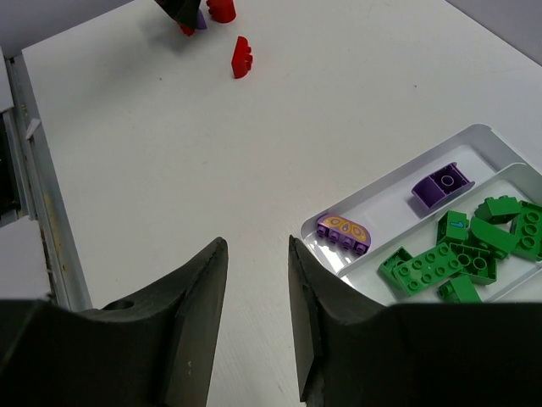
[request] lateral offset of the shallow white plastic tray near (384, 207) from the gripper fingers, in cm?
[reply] 14.5 right
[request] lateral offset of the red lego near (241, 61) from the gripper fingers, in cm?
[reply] 4.3 left
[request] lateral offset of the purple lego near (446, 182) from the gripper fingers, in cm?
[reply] 20.7 right
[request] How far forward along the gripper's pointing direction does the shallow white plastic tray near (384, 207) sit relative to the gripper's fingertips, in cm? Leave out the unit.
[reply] 17.9
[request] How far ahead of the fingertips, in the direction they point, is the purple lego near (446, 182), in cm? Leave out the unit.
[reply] 18.2
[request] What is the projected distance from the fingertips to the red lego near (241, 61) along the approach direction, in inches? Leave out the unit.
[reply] 16.6
